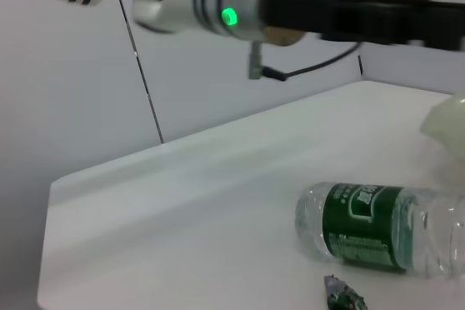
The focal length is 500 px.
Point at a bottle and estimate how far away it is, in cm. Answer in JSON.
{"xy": [383, 235], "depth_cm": 35.8}
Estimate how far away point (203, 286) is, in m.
0.426
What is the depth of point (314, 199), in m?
0.405
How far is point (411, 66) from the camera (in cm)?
81.8
